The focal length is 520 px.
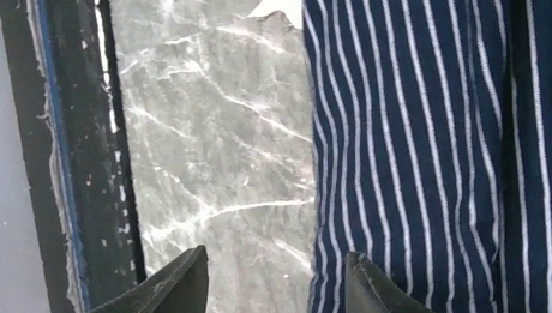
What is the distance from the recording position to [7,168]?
1.302 feet

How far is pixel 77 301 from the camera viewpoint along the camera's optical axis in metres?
0.347

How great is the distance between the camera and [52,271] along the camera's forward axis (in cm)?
36.7

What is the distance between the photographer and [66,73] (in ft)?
1.071

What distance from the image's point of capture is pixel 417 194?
15.5 cm

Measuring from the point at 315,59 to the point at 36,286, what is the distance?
12.16 inches

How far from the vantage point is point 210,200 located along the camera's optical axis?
25.3 centimetres

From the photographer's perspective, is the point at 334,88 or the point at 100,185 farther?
the point at 100,185

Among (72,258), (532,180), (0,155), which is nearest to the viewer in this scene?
(532,180)

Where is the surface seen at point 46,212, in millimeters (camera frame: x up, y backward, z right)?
(-39, -361, -158)

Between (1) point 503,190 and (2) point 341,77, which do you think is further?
(2) point 341,77

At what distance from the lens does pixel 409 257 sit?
0.154 meters

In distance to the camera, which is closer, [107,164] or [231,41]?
[231,41]

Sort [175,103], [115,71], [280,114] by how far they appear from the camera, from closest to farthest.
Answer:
1. [280,114]
2. [175,103]
3. [115,71]

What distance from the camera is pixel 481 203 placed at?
139 millimetres

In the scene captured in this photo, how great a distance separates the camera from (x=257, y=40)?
0.222 meters

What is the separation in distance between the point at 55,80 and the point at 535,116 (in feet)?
0.952

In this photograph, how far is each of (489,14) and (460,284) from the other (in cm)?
7.5

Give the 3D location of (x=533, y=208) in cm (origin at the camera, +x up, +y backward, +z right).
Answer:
(-1.5, -14.3, 7.3)

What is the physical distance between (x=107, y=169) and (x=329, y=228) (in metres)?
0.179

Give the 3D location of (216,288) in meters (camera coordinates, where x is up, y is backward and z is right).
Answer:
(-0.066, -0.257, -0.030)

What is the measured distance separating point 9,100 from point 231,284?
0.768 feet
